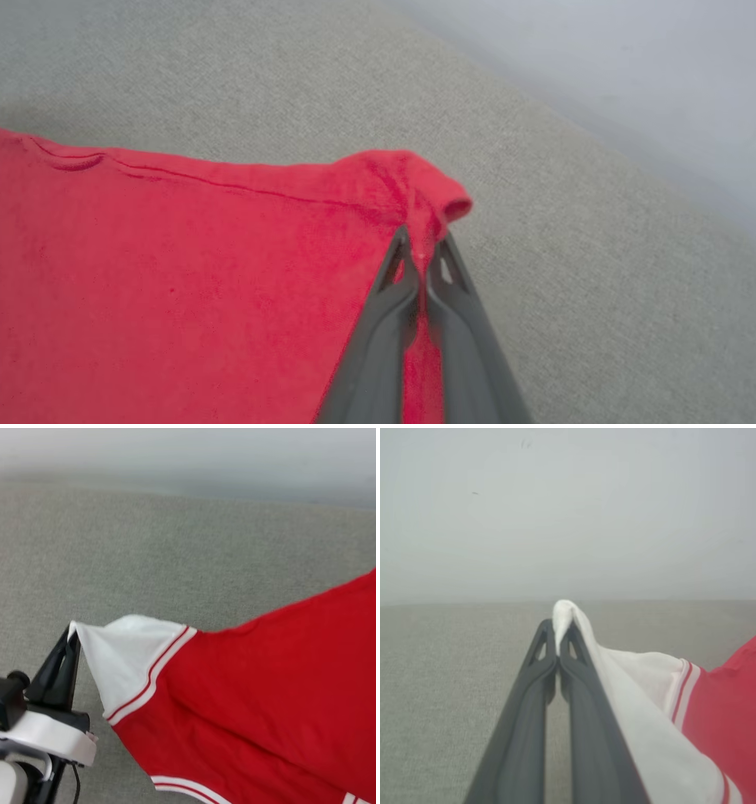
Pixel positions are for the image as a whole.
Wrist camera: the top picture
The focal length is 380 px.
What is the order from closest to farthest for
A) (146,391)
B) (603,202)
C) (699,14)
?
(146,391), (603,202), (699,14)

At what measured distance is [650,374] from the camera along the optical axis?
213mm

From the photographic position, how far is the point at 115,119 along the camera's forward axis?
280 millimetres

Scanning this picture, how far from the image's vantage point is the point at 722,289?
0.800 feet

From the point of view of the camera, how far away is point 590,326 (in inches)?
8.85

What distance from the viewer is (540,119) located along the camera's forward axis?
31.1 cm

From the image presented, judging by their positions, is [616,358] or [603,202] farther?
[603,202]

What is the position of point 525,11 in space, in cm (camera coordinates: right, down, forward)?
(17.6, -24.4, 43.3)

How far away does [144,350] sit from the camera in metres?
0.201

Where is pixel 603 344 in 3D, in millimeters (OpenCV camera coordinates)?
(141, 84, 220)

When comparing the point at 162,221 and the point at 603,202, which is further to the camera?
the point at 603,202

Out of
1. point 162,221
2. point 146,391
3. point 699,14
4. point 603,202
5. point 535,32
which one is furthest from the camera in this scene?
point 535,32

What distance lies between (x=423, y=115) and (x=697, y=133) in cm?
34.7

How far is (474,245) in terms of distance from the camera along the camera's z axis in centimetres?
24.5

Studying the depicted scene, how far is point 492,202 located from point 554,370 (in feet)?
0.379

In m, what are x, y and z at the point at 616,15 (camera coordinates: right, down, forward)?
(0.253, -0.209, 0.368)

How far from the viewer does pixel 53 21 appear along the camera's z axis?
0.324 meters

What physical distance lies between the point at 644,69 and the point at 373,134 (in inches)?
13.16

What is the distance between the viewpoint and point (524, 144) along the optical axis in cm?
29.2

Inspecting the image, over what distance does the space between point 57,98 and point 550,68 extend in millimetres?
497

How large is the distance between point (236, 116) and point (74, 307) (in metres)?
0.153

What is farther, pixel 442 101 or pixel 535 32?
pixel 535 32

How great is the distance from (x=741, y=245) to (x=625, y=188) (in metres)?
0.107
